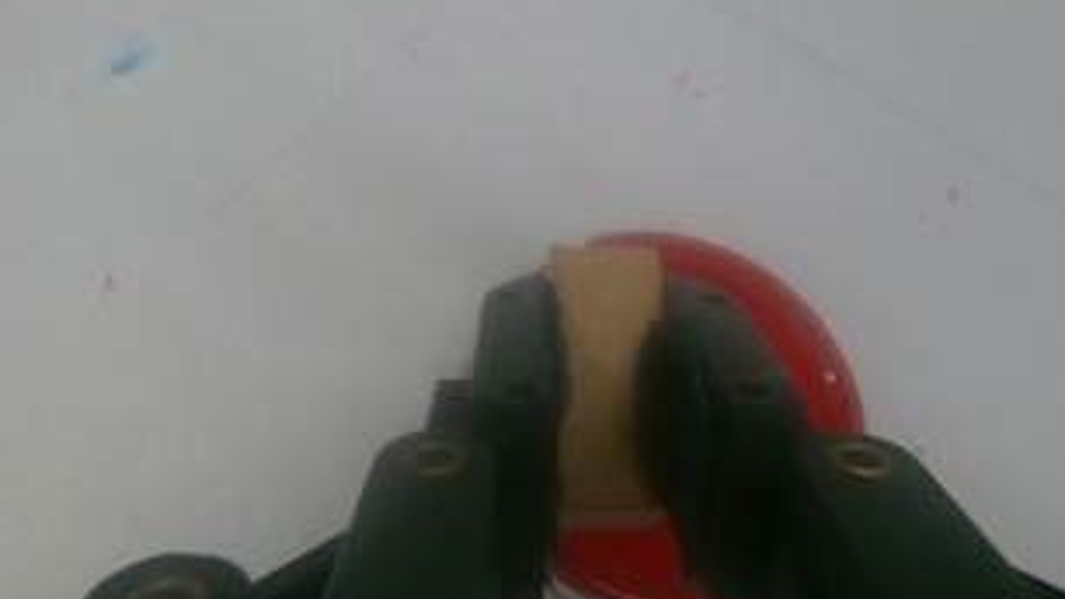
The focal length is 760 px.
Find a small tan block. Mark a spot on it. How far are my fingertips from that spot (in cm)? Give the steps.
Where the fingertips would meet: pixel (601, 364), depth ≈ 11.2 cm
Small tan block: pixel (603, 374), depth ≈ 9.6 cm
Ahead = object depth − fingertip depth = 9.6 − 11.2 = -1.6 cm
Right of the fingertips ≈ -0.1 cm
Down from the fingertips ≈ 0.0 cm
Distance = √(ahead² + right² + down²) = √((-1.6)² + (-0.1)² + 0.0²) = 1.6 cm
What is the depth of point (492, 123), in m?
0.184
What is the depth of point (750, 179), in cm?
18.7
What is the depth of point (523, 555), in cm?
7.7
